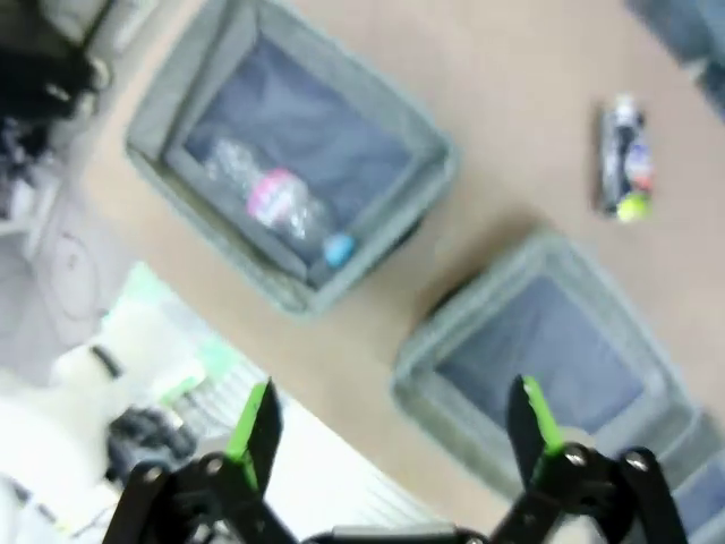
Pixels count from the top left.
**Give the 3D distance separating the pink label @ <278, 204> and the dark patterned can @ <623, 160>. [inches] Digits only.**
12.7

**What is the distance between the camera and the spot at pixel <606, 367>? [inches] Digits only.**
15.5

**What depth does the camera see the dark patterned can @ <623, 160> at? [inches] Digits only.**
12.3

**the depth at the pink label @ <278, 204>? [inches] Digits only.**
14.8

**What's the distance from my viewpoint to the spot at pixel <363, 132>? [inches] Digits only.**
15.3

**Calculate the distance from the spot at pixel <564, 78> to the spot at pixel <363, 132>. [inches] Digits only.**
8.3

